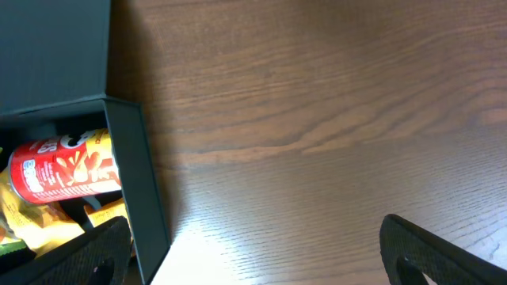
Q: If I flick the yellow packet at (41, 225) sideways toward whichever left-or-right border of the image is closest, does it go left or right?
[A] right
[B] left
A: [B]
Q: One statement says the yellow packet at (41, 225) is right of the image centre; another says it is left. Which should be rejected, the first or the second?
[A] the second
[B] the first
A: [B]
Q: To get the box at (55, 103) out of the picture by the longest sideways route, do I slide it right or left?
[A] right
[B] left
A: [A]
